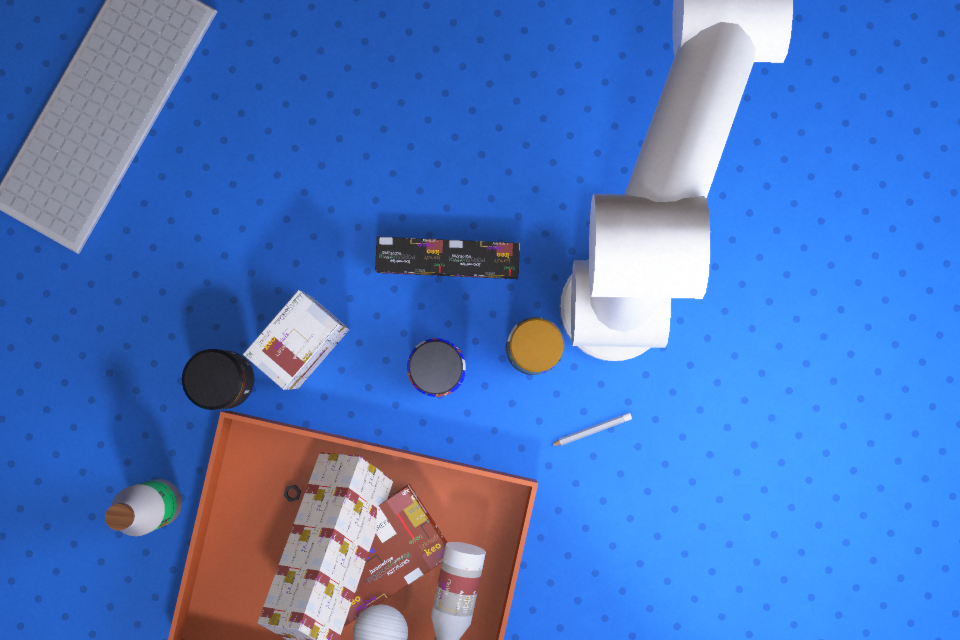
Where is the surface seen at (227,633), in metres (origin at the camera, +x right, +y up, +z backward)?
(-0.320, -0.397, -2.062)

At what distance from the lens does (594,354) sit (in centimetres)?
204.5

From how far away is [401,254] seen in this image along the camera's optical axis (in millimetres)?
2042

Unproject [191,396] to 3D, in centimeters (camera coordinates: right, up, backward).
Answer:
(-34.9, -9.2, -196.7)

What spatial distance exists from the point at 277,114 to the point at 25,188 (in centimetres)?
33.3

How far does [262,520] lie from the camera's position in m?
2.067

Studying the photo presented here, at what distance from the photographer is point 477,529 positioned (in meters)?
2.067

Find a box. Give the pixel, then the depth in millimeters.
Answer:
(296, 341), 1920 millimeters

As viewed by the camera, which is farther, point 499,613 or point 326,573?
point 499,613

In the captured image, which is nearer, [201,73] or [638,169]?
[638,169]

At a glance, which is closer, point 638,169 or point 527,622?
point 638,169

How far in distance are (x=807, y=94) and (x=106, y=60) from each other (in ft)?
2.948

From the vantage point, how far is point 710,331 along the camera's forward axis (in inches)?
81.87

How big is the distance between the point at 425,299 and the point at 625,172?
30.4cm

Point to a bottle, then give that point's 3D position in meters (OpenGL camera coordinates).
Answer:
(144,507), at (-0.392, -0.219, -1.901)

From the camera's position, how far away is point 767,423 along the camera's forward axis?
2075mm

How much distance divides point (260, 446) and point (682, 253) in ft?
2.316

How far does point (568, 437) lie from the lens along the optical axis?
2066 mm

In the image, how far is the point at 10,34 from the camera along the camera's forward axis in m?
2.095
